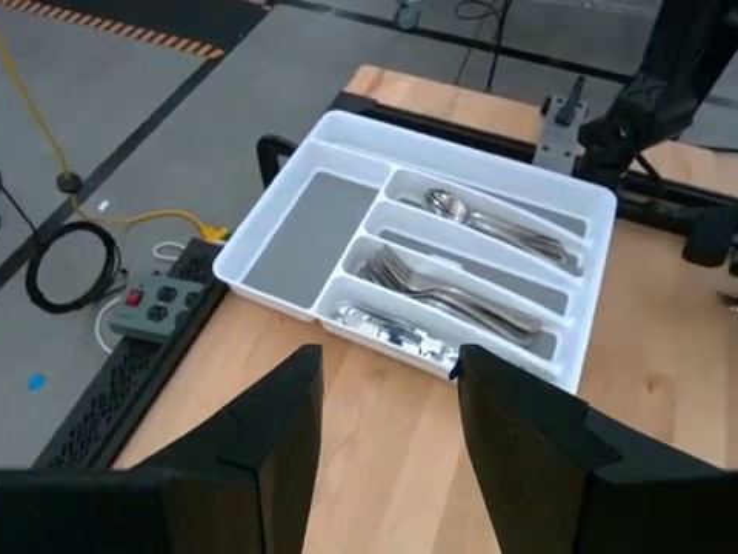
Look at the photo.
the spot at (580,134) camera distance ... 61.1 cm
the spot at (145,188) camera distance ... 185.7 cm
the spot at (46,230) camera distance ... 173.5 cm
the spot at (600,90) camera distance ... 225.6 cm
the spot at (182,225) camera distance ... 175.4 cm
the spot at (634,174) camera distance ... 67.1 cm
